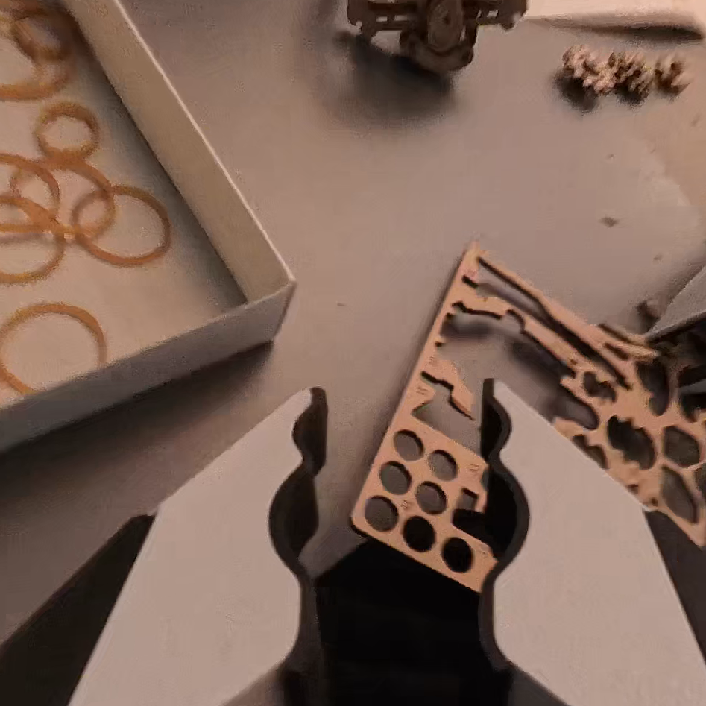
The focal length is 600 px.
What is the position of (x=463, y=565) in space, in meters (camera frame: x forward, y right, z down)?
(0.161, 0.032, 0.063)

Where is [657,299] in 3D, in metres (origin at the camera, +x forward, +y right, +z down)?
(0.268, 0.140, -0.020)

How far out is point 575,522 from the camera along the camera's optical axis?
0.085 m

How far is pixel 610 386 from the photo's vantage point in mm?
225

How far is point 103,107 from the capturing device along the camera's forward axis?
0.221 metres

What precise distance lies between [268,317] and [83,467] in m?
0.065

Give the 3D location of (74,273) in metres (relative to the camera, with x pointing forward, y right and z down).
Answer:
(0.191, -0.080, -0.019)

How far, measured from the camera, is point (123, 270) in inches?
7.71

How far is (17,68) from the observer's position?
219 mm

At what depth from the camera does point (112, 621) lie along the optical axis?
7.5 cm

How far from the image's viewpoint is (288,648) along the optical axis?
68 mm

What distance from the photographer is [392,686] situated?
0.471 ft

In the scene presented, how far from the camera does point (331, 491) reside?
18.2 cm
